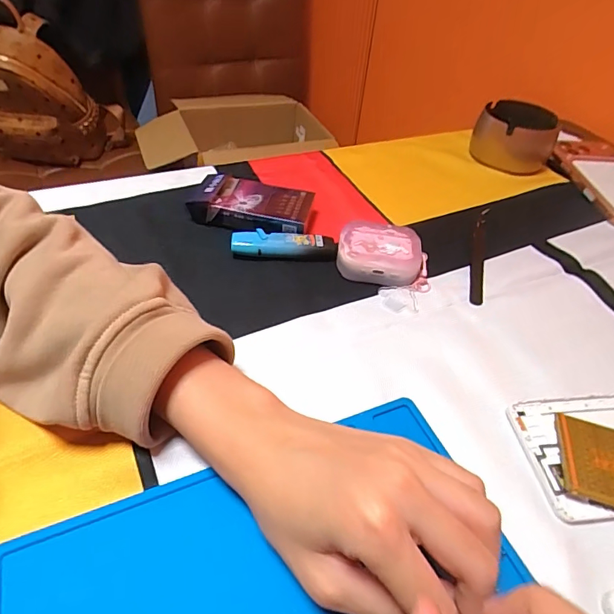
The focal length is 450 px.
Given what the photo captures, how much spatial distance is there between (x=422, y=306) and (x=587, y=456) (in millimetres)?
142

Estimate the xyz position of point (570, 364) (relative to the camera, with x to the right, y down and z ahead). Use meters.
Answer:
(0.182, 0.039, 0.313)

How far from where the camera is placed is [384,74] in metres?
1.297

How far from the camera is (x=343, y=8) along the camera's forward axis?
1106 mm

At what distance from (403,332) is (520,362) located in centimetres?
8.0

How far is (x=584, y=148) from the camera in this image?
532 millimetres

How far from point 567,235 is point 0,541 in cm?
47.6

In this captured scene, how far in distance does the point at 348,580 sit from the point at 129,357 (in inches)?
5.53

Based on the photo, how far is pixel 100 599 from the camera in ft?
0.668

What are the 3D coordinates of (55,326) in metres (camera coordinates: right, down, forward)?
(-0.135, 0.010, 0.244)

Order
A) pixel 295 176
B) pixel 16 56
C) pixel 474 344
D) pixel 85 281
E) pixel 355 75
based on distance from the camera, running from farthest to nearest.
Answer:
pixel 355 75 → pixel 16 56 → pixel 295 176 → pixel 474 344 → pixel 85 281

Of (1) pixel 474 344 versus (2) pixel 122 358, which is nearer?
(2) pixel 122 358

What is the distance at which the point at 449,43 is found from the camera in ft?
4.250

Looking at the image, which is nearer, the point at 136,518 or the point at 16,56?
the point at 136,518

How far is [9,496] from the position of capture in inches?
8.90

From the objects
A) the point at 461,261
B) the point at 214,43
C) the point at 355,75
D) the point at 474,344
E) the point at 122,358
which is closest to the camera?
the point at 122,358

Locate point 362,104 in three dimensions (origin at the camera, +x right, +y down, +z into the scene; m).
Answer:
(0.170, -0.618, 1.383)

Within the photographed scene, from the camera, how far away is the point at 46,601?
0.654 feet

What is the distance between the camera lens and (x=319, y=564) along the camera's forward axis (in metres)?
0.181

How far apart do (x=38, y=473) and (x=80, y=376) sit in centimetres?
6.0

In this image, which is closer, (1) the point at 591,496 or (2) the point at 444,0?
(1) the point at 591,496

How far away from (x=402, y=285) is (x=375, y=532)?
8.66 inches

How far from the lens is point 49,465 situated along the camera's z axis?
0.777ft
